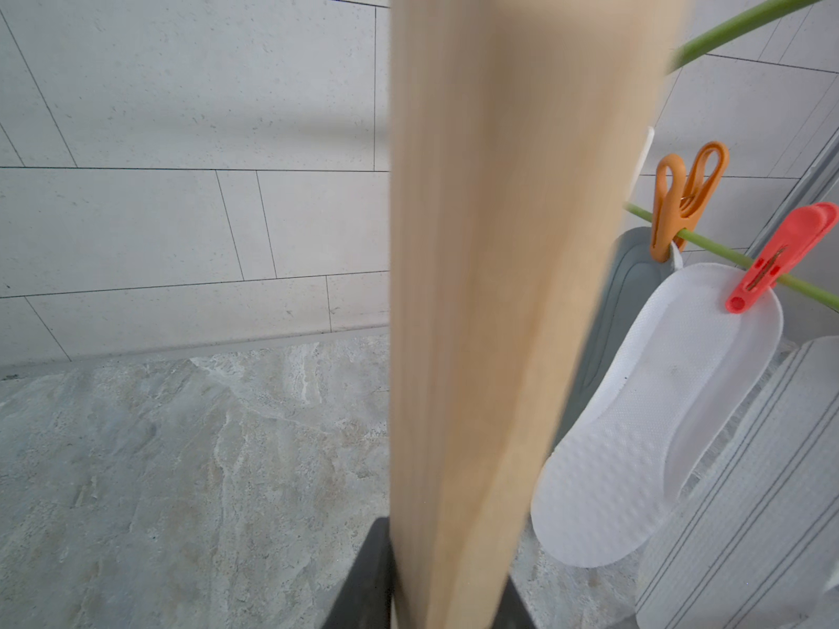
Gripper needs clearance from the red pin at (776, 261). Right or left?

Left

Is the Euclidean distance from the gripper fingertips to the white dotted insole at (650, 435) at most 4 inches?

No

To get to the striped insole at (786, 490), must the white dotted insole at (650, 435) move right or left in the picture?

Right

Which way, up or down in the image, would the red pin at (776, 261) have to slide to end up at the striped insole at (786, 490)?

Down

